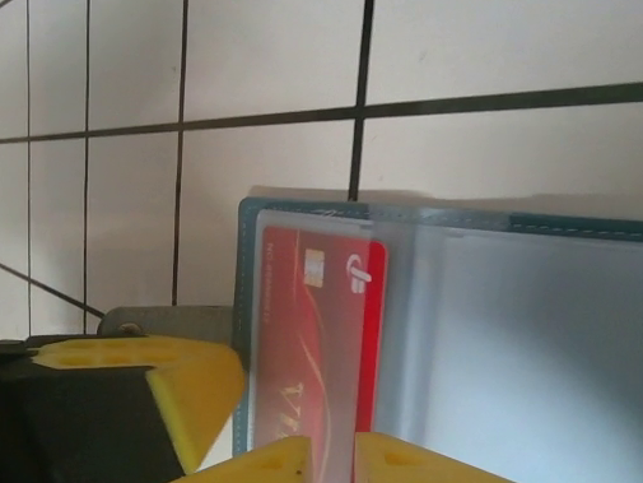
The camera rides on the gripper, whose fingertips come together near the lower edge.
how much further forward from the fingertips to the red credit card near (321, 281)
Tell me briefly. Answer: About 6.7 cm.
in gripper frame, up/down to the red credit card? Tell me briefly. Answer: Just 0.3 cm up.
